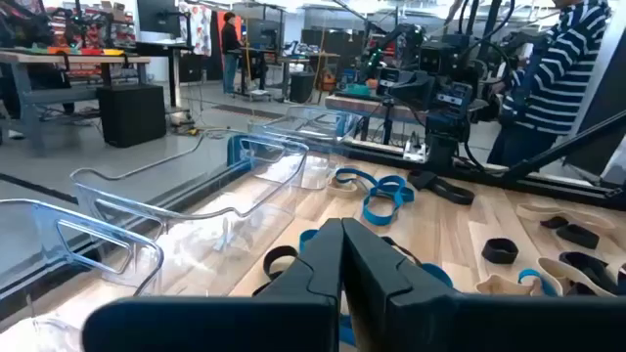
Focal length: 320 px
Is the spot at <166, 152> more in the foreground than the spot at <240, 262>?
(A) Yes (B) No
(B)
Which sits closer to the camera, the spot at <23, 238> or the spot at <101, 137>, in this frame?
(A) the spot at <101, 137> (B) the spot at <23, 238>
(B)
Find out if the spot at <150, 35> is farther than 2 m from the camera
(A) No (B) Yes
(B)
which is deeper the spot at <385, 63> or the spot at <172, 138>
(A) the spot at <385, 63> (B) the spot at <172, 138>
(B)
